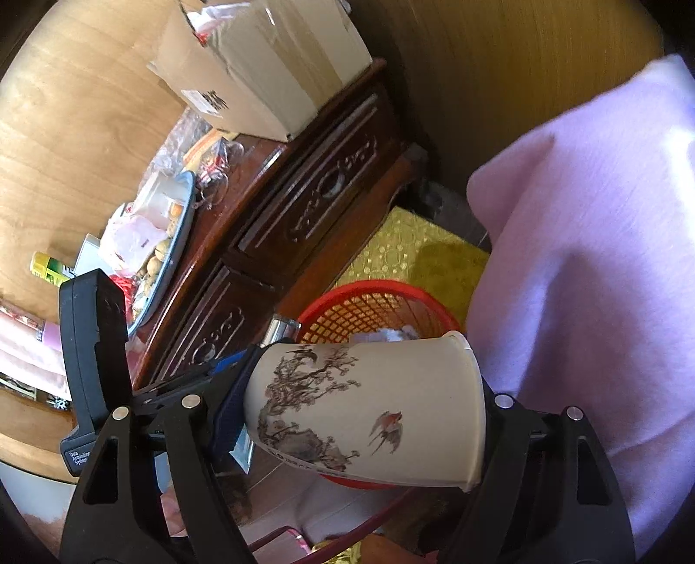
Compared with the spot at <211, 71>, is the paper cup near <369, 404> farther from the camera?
nope
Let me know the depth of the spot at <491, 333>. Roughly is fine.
0.10 m
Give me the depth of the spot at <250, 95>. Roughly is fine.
0.23 m
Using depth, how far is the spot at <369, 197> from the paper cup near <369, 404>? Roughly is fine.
0.42 m
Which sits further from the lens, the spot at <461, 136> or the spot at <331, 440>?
the spot at <461, 136>
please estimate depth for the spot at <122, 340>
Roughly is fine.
0.14 m
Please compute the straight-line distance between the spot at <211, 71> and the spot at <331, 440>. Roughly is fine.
0.35 m
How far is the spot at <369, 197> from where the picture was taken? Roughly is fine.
0.45 m
